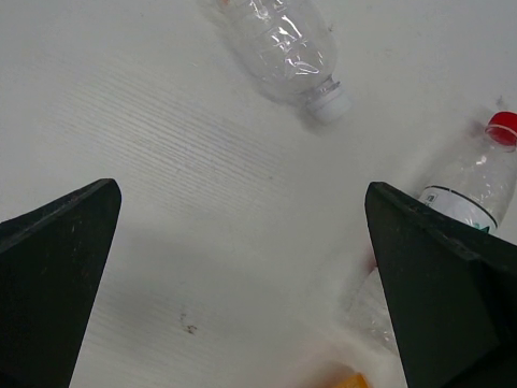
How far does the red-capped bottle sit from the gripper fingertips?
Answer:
25.1 cm
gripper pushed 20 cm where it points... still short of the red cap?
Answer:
No
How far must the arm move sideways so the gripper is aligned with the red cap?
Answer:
Right: 22.2 cm
